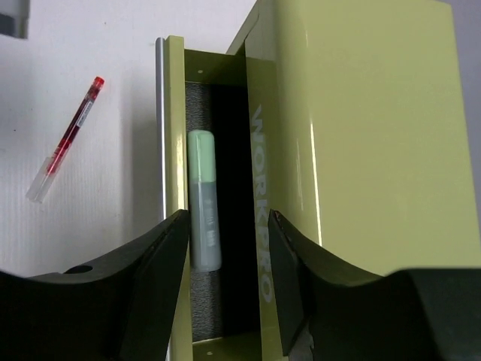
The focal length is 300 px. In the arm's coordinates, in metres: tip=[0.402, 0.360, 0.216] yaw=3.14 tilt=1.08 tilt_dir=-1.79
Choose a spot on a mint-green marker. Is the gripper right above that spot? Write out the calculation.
Mint-green marker: pixel (204, 211)
Spot straight below the gripper: (171, 223)
Offset right in the picture ≈ 0.010 m
Offset up in the picture ≈ 0.008 m
Picture right, in the arm's axes = (cos(yaw), sin(yaw)) = (cos(3.14), sin(3.14)) = (-1.000, 0.002)
Picture up, in the arm's axes = (-sin(yaw), cos(yaw)) = (-0.002, -1.000)
Move = offset right · picture right + offset up · picture up = 0.010 · (-1.000, 0.002) + 0.008 · (-0.002, -1.000) = (-0.010, -0.008) m
Target = tip + move = (0.402, 0.360) + (-0.010, -0.008) = (0.392, 0.352) m
Distance to move = √((-0.010)² + (-0.008)²) = 0.013 m
Lined up (within 0.02 m)? 0.013 < 0.02, so yes
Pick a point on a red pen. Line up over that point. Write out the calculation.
Red pen: pixel (66, 138)
Spot straight below the gripper: (171, 223)
Offset right in the picture ≈ -0.110 m
Offset up in the picture ≈ 0.084 m
Picture right, in the arm's axes = (cos(yaw), sin(yaw)) = (cos(3.14), sin(3.14)) = (-1.000, 0.002)
Picture up, in the arm's axes = (-sin(yaw), cos(yaw)) = (-0.002, -1.000)
Move = offset right · picture right + offset up · picture up = -0.110 · (-1.000, 0.002) + 0.084 · (-0.002, -1.000) = (0.110, -0.084) m
Target = tip + move = (0.402, 0.360) + (0.110, -0.084) = (0.512, 0.276) m
Distance to move = √(0.110² + (-0.084)²) = 0.138 m
Lined up before moving (within 0.02 m)? 0.138 ≥ 0.02, so no
